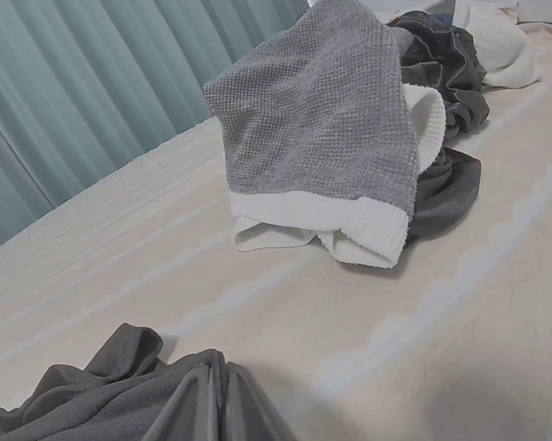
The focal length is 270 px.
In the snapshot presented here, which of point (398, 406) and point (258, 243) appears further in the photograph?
point (258, 243)

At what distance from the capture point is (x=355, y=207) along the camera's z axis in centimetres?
14.2

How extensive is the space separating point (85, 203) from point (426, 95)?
0.76 meters

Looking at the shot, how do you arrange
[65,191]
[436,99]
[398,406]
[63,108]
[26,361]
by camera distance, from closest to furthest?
1. [398,406]
2. [436,99]
3. [26,361]
4. [63,108]
5. [65,191]

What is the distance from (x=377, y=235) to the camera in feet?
0.43

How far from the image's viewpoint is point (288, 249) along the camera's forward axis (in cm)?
18.6

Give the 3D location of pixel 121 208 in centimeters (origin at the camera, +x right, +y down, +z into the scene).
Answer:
(-26.5, -2.2, 42.0)

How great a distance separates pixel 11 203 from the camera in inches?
39.56

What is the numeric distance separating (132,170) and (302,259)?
2.269 feet

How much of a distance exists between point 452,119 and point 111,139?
1.36m

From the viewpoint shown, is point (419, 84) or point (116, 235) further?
point (116, 235)

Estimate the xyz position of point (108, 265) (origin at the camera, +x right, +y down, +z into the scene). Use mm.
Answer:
(-182, 51, 259)

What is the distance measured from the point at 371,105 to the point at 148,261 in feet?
0.73

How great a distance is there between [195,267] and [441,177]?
18.2cm

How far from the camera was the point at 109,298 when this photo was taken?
8.08 inches

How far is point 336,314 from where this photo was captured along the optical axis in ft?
0.43

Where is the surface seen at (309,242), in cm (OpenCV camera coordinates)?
(2.3, 1.5, 18.4)

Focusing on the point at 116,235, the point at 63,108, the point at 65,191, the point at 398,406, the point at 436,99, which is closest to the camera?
the point at 398,406

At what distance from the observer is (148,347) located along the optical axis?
5.06 inches

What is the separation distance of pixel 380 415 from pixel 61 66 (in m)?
1.52

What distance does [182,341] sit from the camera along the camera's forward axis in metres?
0.14

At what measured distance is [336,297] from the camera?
14.0cm

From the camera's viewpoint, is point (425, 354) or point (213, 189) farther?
point (213, 189)
